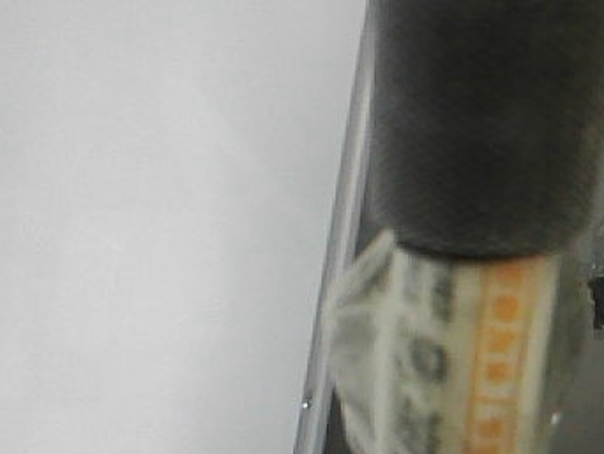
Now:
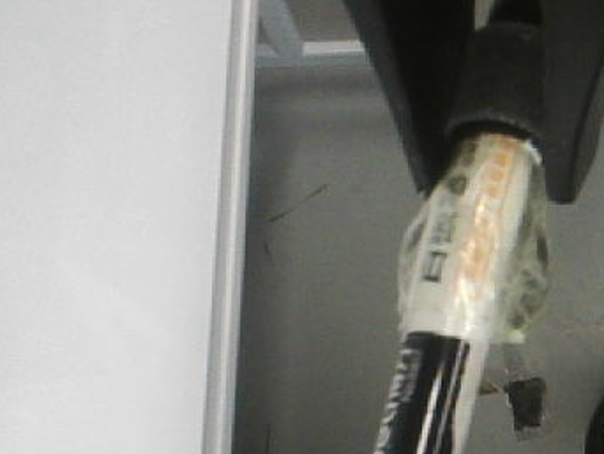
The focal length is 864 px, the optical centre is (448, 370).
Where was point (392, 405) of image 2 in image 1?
moved
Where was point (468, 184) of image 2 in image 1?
moved
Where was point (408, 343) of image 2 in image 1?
moved
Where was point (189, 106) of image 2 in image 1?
out of view
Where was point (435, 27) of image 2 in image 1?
moved
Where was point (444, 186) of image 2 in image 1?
moved
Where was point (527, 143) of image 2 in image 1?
moved
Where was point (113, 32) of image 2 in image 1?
out of view
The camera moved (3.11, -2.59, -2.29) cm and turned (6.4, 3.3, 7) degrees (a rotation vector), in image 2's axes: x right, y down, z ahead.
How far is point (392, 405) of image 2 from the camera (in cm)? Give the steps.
Same point in image 1: it moved, so can't triangulate
Depth ~ 14.4 cm
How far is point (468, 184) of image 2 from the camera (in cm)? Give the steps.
Same point in image 1: it moved, so can't triangulate
Depth ~ 15.4 cm
